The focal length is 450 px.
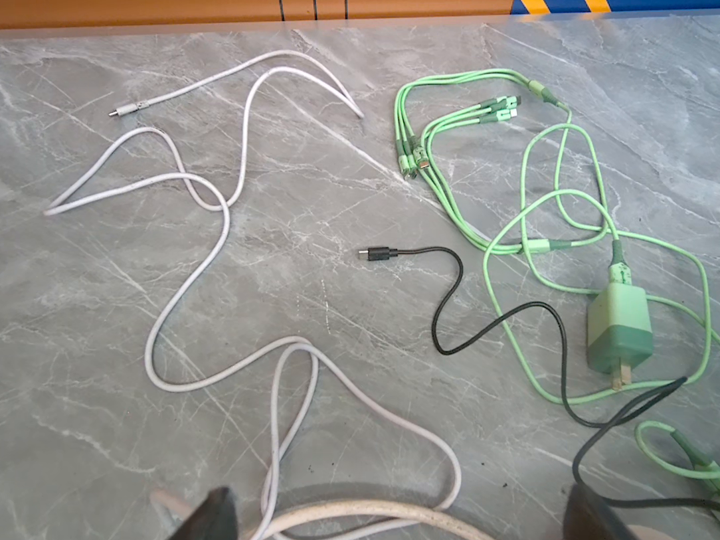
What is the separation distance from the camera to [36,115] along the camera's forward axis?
0.42 m

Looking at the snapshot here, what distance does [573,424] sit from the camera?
0.28m

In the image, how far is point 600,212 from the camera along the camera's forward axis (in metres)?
0.36

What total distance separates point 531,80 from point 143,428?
440mm

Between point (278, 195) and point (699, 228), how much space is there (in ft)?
1.17

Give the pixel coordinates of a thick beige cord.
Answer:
(402, 511)

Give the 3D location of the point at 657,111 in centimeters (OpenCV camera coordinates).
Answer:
(30.3, -15.1, 42.0)

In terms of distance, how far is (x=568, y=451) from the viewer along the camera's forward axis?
0.27 m

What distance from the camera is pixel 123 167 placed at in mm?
390

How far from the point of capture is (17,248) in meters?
0.35

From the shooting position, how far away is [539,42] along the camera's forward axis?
47.2cm

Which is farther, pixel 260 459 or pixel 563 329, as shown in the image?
pixel 563 329

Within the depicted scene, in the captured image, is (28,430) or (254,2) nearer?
(28,430)

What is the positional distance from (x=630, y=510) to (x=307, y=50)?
0.46 metres

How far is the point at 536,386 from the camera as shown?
0.29 meters

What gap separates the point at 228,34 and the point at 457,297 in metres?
0.36

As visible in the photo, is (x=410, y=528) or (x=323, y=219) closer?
(x=410, y=528)

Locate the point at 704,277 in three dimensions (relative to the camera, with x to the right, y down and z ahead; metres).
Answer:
(0.270, 0.005, 0.323)
